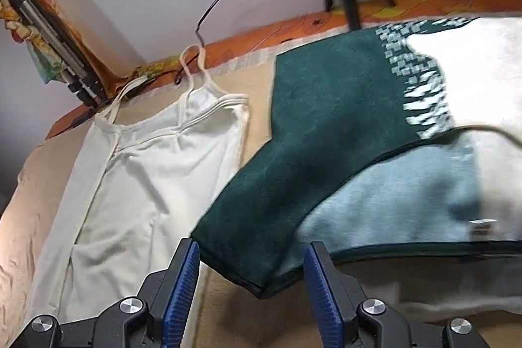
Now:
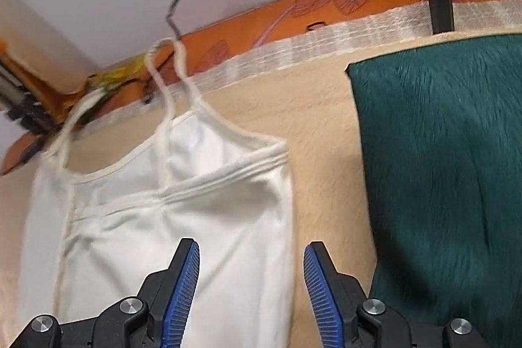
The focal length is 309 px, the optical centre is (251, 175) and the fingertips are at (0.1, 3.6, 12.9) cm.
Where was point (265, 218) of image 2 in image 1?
[230, 129]
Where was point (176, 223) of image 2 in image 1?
[184, 141]
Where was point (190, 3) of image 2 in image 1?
[210, 22]
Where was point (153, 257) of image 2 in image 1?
[168, 159]
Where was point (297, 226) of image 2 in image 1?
[246, 134]
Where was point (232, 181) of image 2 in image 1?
[217, 114]
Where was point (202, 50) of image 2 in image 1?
[217, 55]
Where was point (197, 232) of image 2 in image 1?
[195, 144]
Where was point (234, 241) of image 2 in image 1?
[213, 144]
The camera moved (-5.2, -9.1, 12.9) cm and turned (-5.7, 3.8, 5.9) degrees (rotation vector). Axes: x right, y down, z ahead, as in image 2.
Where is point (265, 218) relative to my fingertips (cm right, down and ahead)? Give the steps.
Same point in image 1: (230, 129)
Lens distortion: small
With the camera's turn undone = (230, 129) rotated by (5.7, -3.8, -5.9) degrees = (202, 100)
Disparity in y = 100 - 218 = -118 px
Pixels from centre = 100 - 175 = -75 px
Depth = (focal length * move down - pixels from centre * move ahead) / disparity = (309 * (-9.1) - (-75) * 12.9) / (-118) = (-2811.9 - (-967.5)) / (-118) = -1844.4 / (-118) = 15.6 cm
Right of the camera = (x - centre x) * depth / focal length = (265 - 251) * 15.6 / 309 = 0.7 cm
Down from the camera = (y - centre y) * depth / focal length = (218 - 175) * 15.6 / 309 = 2.2 cm
From the fingertips = (right, down, depth) - fingertips = (0.7, 2.2, 15.6) - (0.1, 3.6, 12.9) = (0.6, -1.4, 2.7) cm
Would closing now pinch that exact spot? no
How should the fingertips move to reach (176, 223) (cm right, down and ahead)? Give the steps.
Same point in image 1: (184, 141)
Lens distortion: small
With the camera's turn undone = (184, 141) rotated by (5.7, -3.8, -5.9) degrees = (156, 117)
Disparity in y = 117 - 223 = -106 px
Pixels from centre = 117 - 175 = -58 px
Depth = (focal length * move down - pixels from centre * move ahead) / disparity = (309 * (-9.1) - (-58) * 12.9) / (-106) = (-2811.9 - (-748.2)) / (-106) = -2063.7 / (-106) = 19.5 cm
Right of the camera: about -4.9 cm
Down from the camera: about 3.1 cm
From the fingertips = (right, down, depth) - fingertips = (-4.9, 3.1, 19.5) - (0.1, 3.6, 12.9) = (-5.0, -0.5, 6.6) cm
Would closing now pinch that exact spot? no
